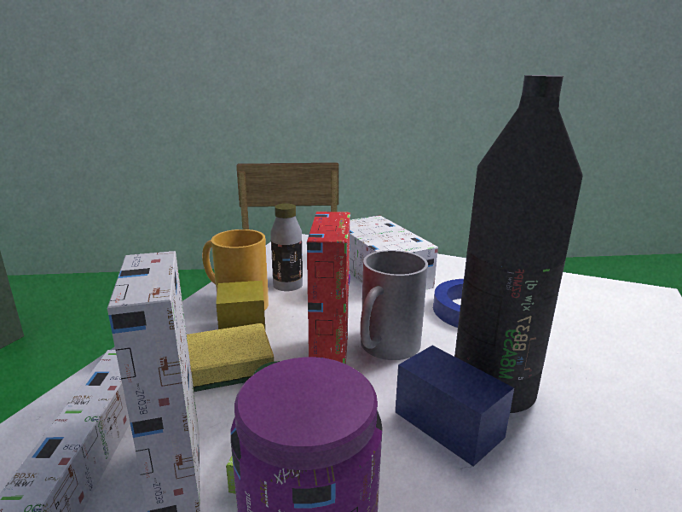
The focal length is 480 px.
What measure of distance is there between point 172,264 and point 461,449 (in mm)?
287

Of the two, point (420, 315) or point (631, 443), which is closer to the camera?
point (631, 443)

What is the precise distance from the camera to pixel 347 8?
2575mm

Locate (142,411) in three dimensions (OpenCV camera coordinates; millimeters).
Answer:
(-133, 104, 322)

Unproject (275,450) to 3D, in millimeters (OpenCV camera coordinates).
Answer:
(-32, 94, 232)

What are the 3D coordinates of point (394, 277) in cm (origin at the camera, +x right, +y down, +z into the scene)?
(5.7, 2.3, 51.5)

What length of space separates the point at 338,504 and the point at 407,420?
23.0 centimetres

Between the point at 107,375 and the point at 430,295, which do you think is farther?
the point at 430,295

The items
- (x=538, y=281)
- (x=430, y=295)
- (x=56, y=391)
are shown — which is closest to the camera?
(x=538, y=281)

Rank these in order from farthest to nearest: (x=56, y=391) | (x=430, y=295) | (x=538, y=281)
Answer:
(x=430, y=295), (x=56, y=391), (x=538, y=281)

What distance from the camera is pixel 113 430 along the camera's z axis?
0.419 m

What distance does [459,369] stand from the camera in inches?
17.53

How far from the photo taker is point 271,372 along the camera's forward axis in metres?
0.285

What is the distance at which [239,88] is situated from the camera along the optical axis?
2670mm

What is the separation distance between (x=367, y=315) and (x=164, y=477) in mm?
241

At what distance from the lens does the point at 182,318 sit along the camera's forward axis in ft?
1.221

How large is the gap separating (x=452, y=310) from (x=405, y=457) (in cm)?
24.4

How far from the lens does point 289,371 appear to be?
0.286 meters

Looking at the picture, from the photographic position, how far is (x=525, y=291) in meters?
0.422

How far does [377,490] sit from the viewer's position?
0.900 feet

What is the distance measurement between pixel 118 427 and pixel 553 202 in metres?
0.423

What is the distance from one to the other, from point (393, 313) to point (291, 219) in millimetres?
231

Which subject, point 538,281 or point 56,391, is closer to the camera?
point 538,281
